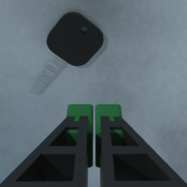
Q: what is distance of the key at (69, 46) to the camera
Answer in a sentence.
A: The range from the camera to the key at (69, 46) is 15.7 centimeters.
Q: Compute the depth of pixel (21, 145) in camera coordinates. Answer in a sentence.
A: Pixel (21, 145) sits 20.4 centimeters from the camera.
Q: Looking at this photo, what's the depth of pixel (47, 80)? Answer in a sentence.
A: Pixel (47, 80) lies at roughly 17.0 centimeters from the camera.
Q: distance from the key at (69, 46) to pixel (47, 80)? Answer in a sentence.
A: The segment joining the key at (69, 46) and pixel (47, 80) has a length of 2.7 centimeters.
